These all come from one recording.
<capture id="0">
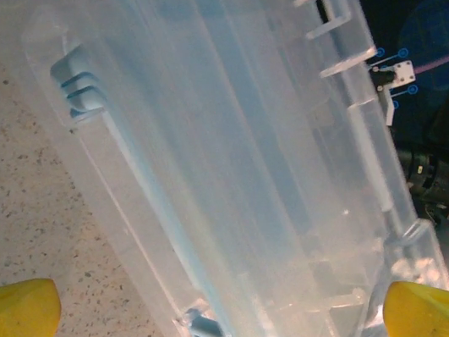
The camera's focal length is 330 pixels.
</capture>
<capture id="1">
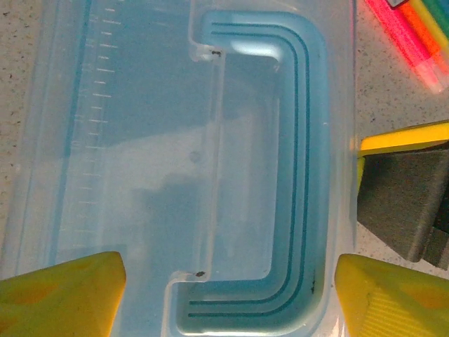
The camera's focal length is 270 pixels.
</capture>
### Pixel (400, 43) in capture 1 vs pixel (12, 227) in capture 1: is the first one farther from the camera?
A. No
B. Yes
B. Yes

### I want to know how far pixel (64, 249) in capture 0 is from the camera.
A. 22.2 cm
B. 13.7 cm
A. 22.2 cm

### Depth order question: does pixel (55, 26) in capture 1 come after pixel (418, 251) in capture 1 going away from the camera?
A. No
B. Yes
B. Yes

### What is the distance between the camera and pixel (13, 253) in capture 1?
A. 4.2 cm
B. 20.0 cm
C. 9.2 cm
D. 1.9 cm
B. 20.0 cm

